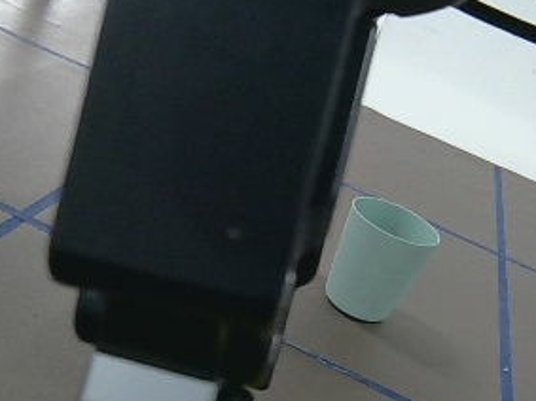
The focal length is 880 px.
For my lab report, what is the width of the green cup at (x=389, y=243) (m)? 0.069 m
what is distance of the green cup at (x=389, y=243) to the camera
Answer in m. 0.698 m
